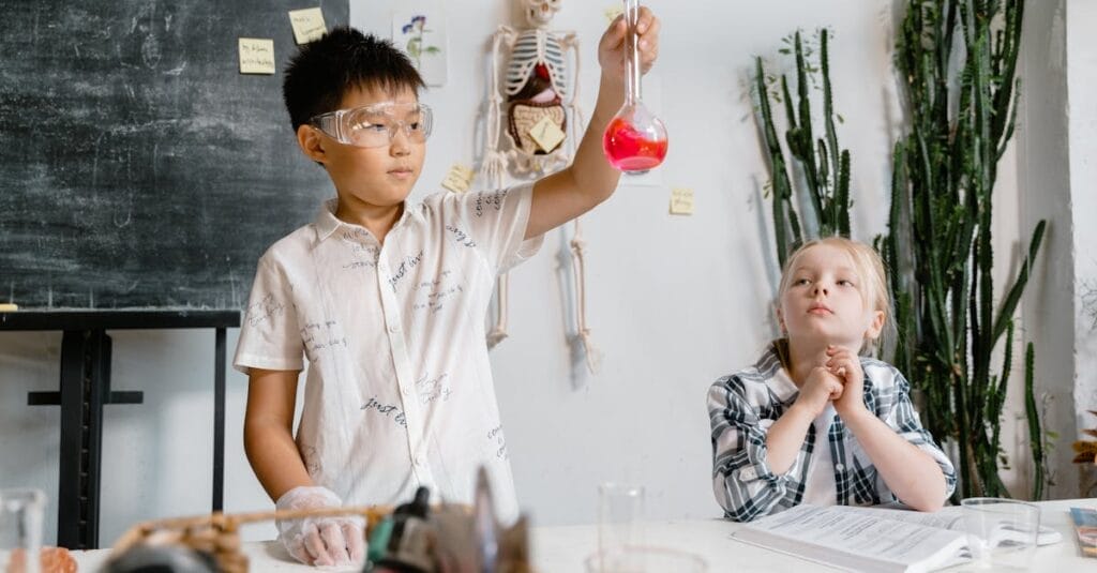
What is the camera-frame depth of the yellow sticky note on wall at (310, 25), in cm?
258.0
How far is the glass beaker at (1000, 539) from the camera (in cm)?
109.0
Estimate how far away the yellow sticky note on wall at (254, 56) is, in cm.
254.3
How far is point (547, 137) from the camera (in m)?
2.785
